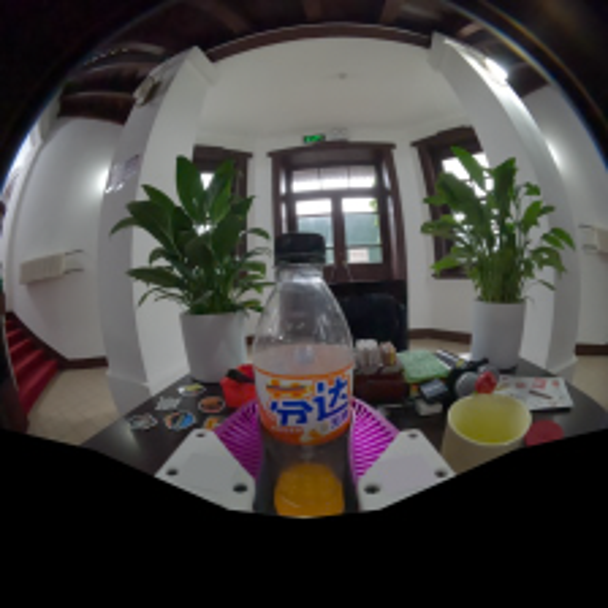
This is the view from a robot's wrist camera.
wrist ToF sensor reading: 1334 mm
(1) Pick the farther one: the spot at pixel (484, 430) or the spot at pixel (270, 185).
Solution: The spot at pixel (270, 185) is deeper.
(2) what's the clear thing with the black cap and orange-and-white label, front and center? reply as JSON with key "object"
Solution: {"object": "plastic drink bottle"}
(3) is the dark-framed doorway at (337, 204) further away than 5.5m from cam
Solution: Nope.
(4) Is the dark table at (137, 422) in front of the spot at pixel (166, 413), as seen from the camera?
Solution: Yep.
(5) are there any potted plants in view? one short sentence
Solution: Yes, there are leafy plants in white pots.
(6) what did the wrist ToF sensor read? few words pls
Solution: 1334 mm
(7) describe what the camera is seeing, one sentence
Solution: A fisheye view of a partly full orange soda bottle in front of a dark table with a yellow cup and assorted small items, with two potted plants and dark-framed windows in a white-walled room behind.
